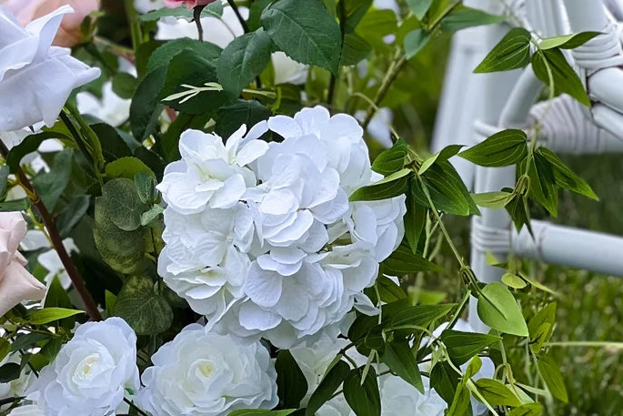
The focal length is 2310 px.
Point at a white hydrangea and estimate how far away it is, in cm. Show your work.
Position in the image: (275, 227)
Edge pixels: (165, 279), (373, 177)
Span in the image = sqrt((373 - 165)^2 + (279 - 177)^2) = 232 px
Physical span: about 14.4 cm
Distance = focal length * physical span / span in the image = 2310 * 14.4 / 232 = 143.4 cm
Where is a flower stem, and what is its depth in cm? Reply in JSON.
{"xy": [23, 184], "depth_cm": 152.4}
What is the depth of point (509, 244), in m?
1.70
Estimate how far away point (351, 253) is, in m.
1.45
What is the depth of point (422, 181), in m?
1.47
